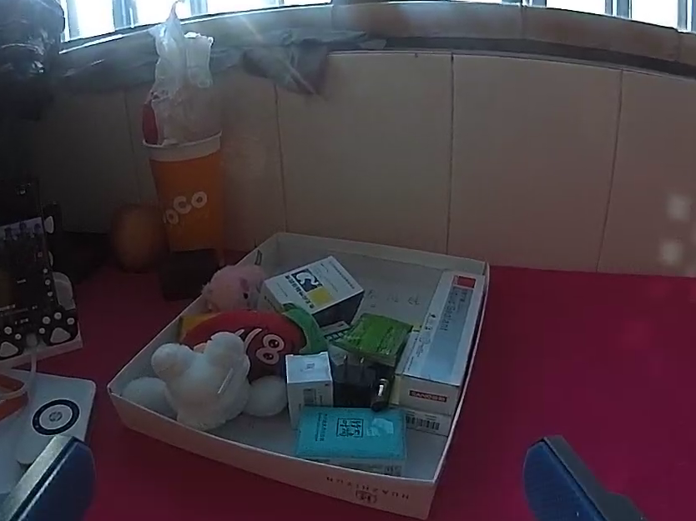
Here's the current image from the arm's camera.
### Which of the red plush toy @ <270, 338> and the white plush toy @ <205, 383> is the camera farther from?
the red plush toy

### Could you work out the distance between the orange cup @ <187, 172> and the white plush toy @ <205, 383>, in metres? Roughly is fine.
I get 0.28 metres.

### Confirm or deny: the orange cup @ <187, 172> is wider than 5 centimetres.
yep

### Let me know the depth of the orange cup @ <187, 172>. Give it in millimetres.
Roughly 527 millimetres from the viewpoint.

